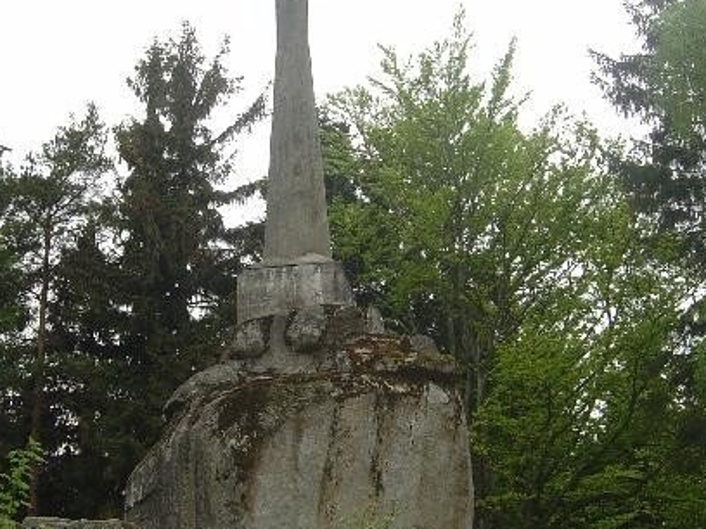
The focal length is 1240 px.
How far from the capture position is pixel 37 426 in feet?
72.9

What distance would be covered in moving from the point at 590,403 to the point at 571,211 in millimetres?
3066

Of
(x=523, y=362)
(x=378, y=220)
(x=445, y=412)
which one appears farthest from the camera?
(x=378, y=220)

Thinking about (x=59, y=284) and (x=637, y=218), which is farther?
(x=59, y=284)

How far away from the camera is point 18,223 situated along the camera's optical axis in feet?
83.2

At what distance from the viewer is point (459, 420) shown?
1094 cm

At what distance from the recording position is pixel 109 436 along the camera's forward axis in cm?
2102

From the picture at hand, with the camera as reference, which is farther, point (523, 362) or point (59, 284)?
point (59, 284)

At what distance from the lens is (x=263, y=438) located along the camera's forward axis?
1044 centimetres

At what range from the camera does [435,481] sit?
10641 millimetres

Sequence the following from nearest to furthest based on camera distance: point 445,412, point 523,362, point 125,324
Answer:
point 445,412, point 523,362, point 125,324

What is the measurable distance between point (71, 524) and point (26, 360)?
14.1 m

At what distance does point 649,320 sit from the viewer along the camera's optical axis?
17.5 meters

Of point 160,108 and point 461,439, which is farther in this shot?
point 160,108

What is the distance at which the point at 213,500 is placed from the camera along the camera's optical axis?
1040 centimetres

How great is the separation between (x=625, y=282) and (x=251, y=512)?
364 inches

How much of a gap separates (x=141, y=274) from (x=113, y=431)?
3552 mm

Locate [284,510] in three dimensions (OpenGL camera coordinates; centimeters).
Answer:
(-57, -204, -1026)

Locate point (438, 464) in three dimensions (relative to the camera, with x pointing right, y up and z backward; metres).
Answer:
(0.73, -1.72, -10.69)

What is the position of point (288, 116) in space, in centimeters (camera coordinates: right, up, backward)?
(-70, 158, -1324)

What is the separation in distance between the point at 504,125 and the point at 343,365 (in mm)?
9131

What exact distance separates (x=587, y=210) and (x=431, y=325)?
3570 millimetres

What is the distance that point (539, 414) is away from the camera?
659 inches
